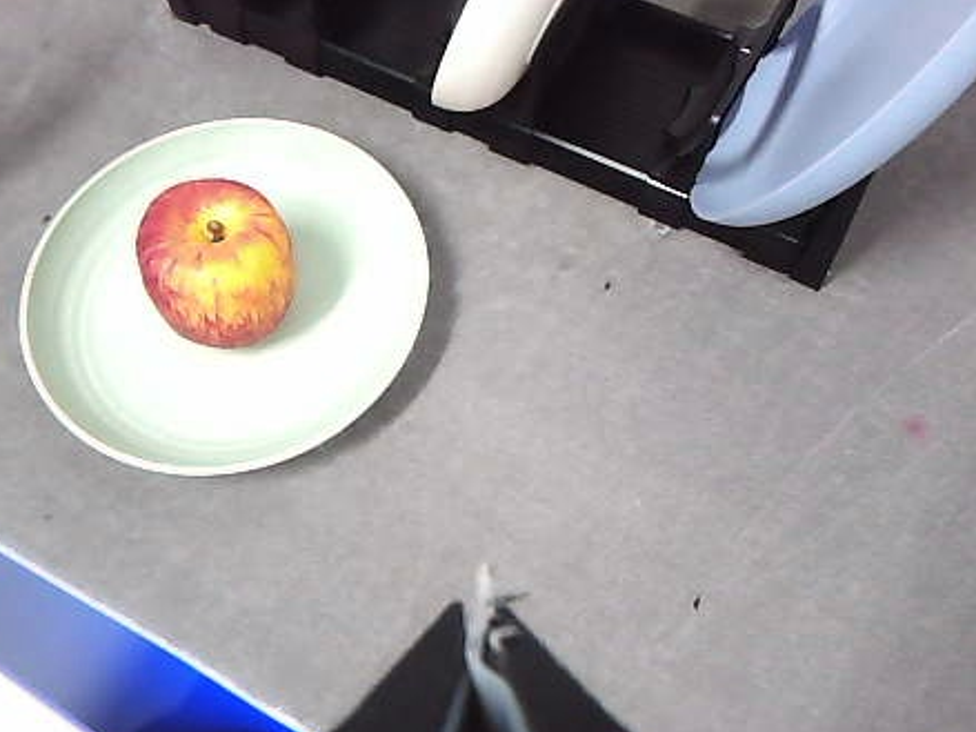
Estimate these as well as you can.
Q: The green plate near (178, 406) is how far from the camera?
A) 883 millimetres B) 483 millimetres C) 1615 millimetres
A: B) 483 millimetres
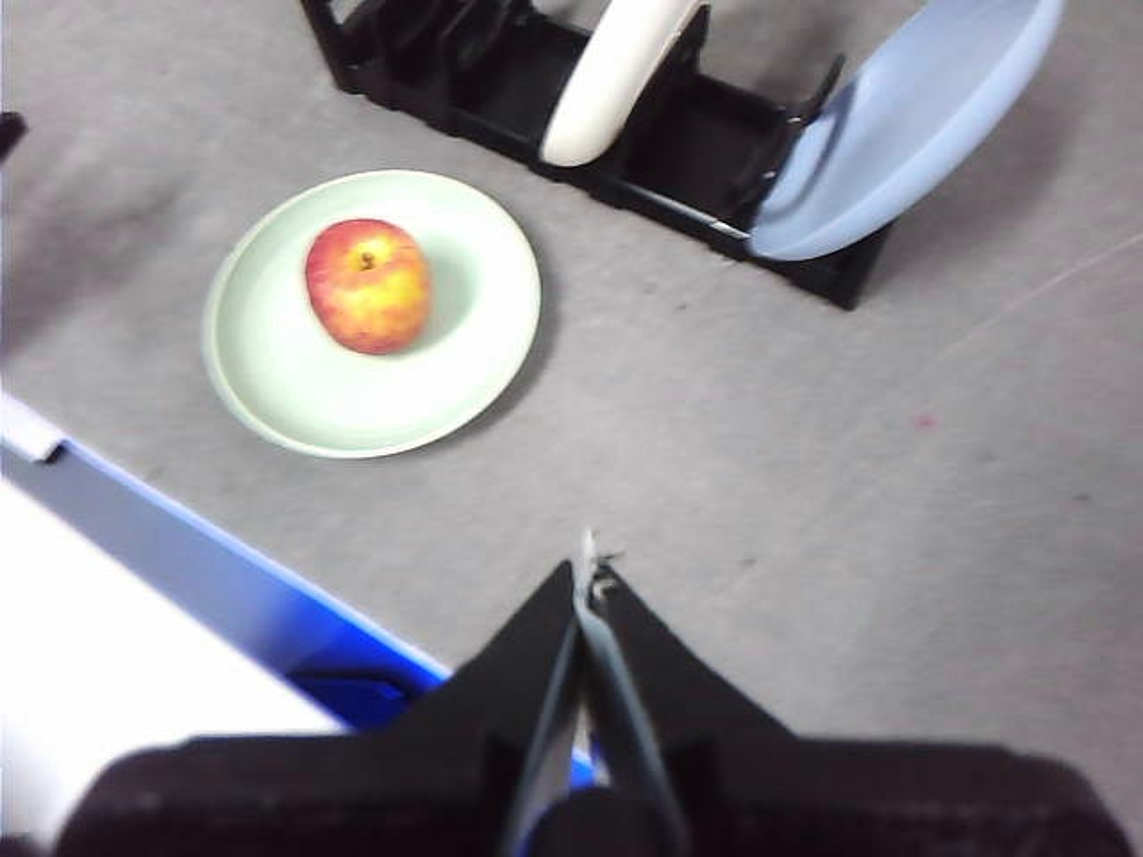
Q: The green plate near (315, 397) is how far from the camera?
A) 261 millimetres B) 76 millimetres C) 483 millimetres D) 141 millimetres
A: C) 483 millimetres
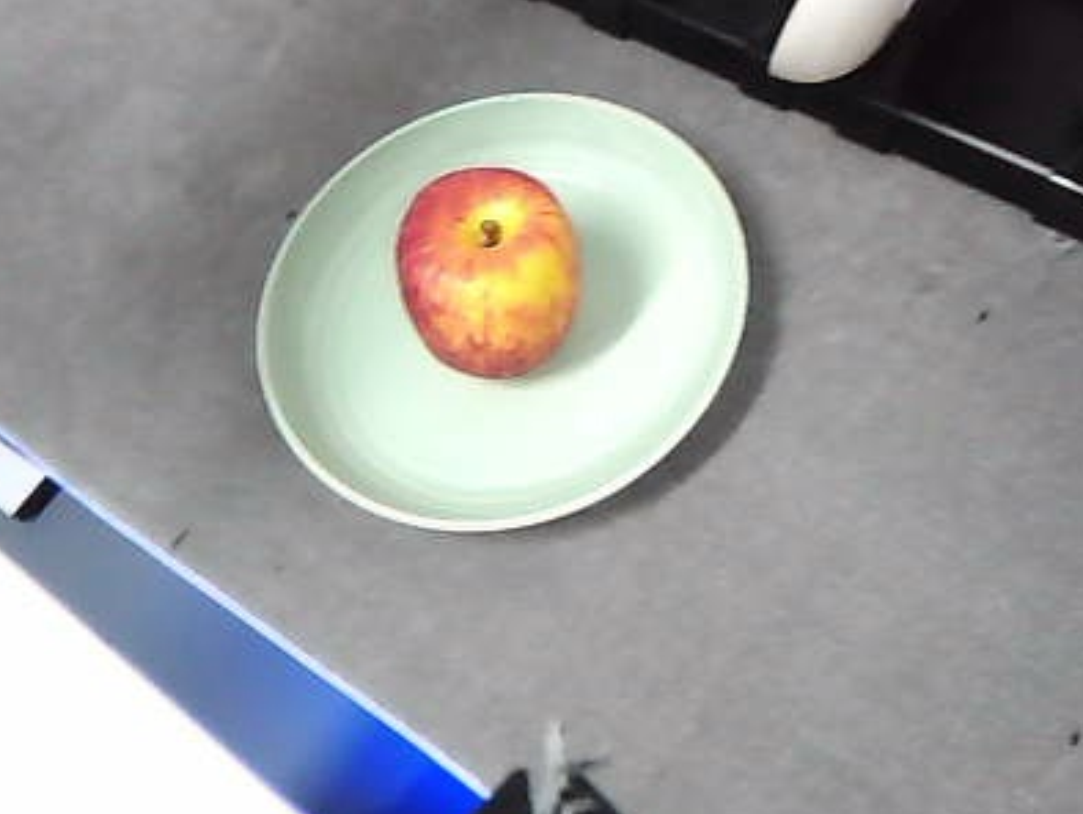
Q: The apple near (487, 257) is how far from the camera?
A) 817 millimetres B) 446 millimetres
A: B) 446 millimetres
